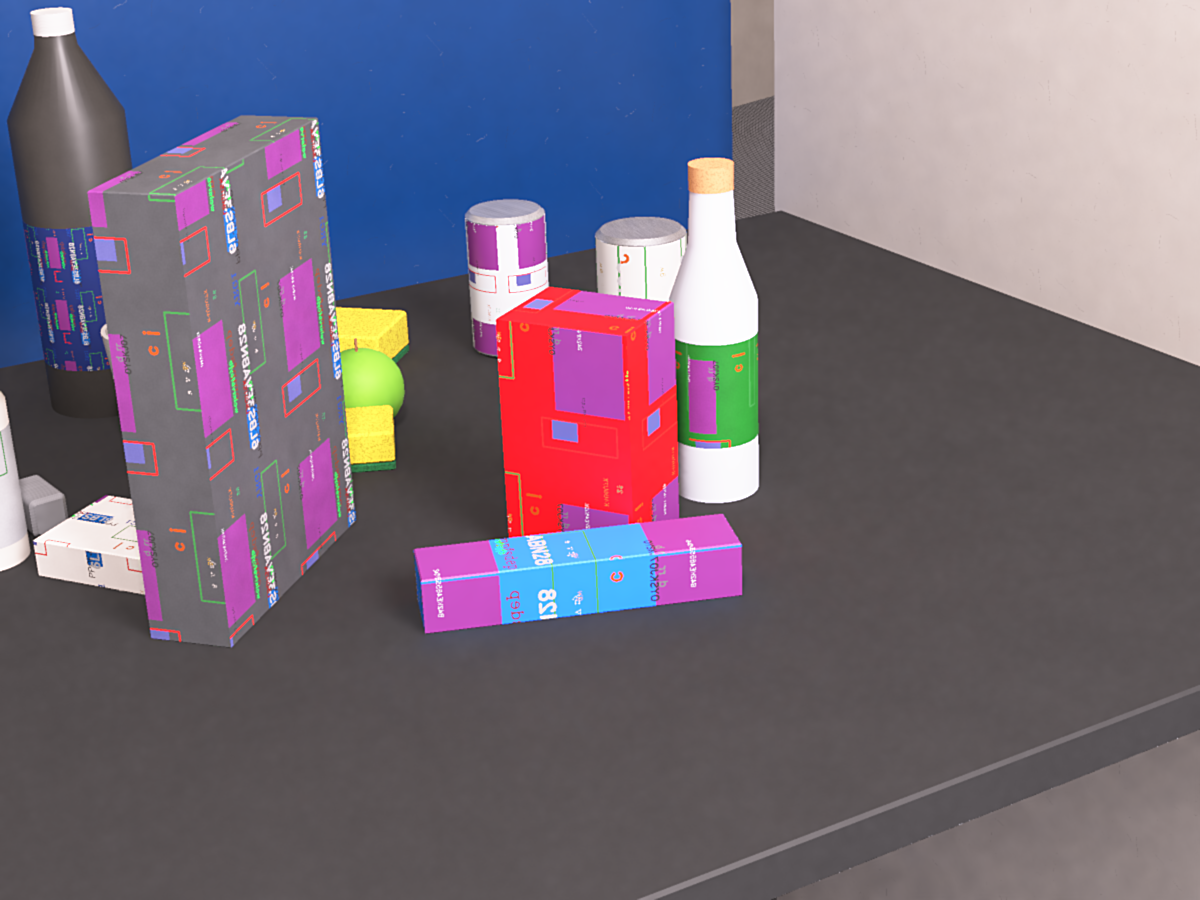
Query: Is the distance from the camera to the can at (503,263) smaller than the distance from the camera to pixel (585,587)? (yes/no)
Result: no
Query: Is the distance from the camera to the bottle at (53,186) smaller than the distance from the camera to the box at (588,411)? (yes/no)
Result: no
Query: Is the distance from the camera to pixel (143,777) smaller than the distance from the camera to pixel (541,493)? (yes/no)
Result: yes
